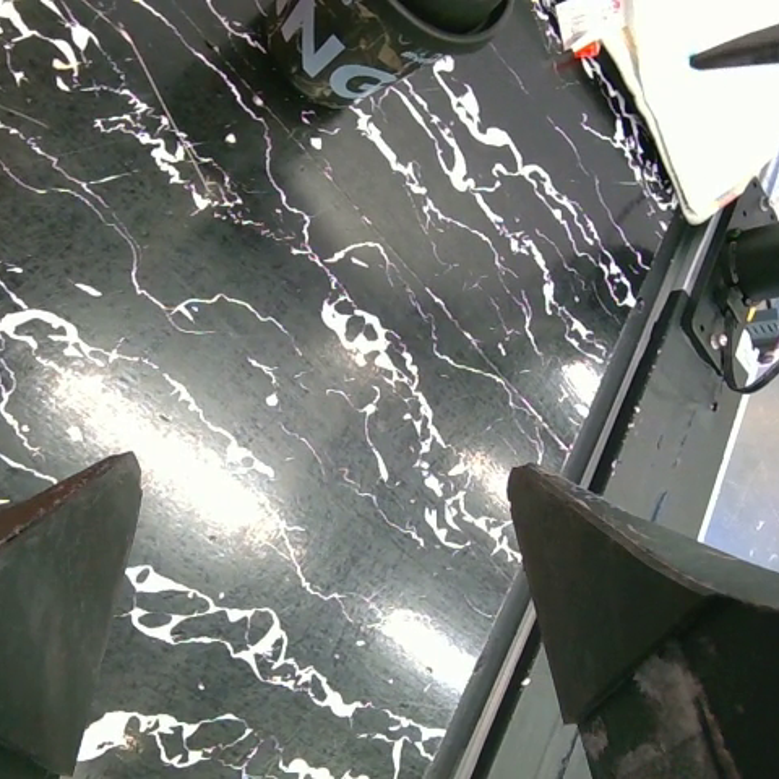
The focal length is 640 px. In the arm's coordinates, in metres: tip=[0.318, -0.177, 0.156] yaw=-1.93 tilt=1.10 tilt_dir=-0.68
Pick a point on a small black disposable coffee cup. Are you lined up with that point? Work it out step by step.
Small black disposable coffee cup: at (340, 49)
Spot straight below the gripper: (149, 478)
Offset right in the image ≈ 0.054 m
Offset up in the image ≈ 0.185 m
Image right, in the arm's axes = (cos(yaw), sin(yaw)) = (cos(-1.93), sin(-1.93)) = (-0.352, -0.936)
Image up, in the arm's axes = (-sin(yaw), cos(yaw)) = (0.936, -0.352)
Move = offset right * image right + offset up * image up = 0.054 * (-0.352, -0.936) + 0.185 * (0.936, -0.352) = (0.154, -0.116) m
Goal = tip + move = (0.318, -0.177) + (0.154, -0.116) = (0.472, -0.293) m
Length of the move = sqrt(0.154^2 + (-0.116)^2) = 0.193 m
Lined up (within 0.02 m)? 0.193 >= 0.02, so no
